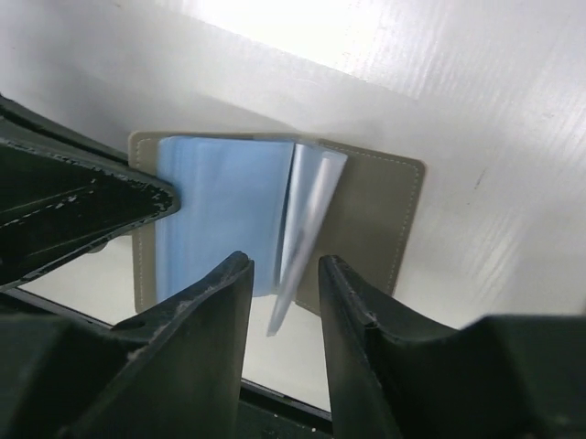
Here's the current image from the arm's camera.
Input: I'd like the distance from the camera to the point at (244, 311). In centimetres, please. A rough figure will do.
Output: 13 centimeters, roughly.
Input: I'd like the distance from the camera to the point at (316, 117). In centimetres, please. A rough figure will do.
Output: 20 centimeters, roughly.
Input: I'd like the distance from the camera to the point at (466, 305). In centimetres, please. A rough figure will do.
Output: 23 centimeters, roughly.
